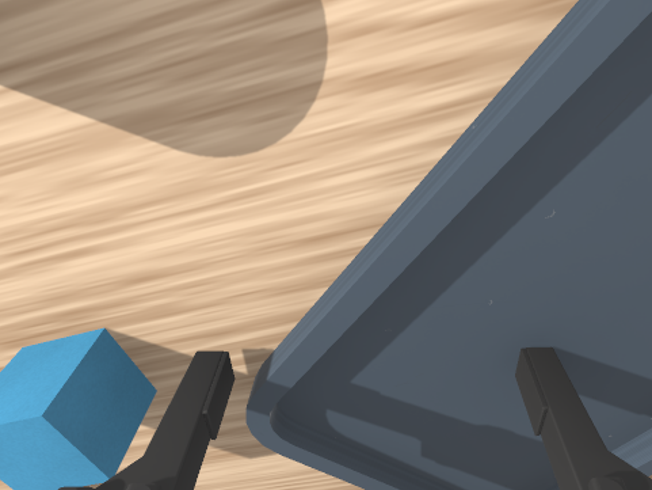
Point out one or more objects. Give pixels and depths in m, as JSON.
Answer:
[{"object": "cube", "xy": [57, 414], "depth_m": 0.124}, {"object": "tray", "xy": [651, 216], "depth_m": 0.100}]

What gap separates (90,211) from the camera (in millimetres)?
121

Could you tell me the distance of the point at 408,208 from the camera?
10.4cm

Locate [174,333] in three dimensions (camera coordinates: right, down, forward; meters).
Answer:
(-0.044, 0.026, 0.143)

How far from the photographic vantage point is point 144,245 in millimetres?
125

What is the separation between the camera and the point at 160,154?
4.31 inches

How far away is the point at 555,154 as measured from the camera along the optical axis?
0.310ft

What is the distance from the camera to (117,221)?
0.399ft

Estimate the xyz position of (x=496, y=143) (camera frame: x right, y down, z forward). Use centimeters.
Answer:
(3.4, -2.0, 8.6)

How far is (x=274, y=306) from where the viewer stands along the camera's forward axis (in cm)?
13.3

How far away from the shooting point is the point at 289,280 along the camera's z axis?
12.7cm
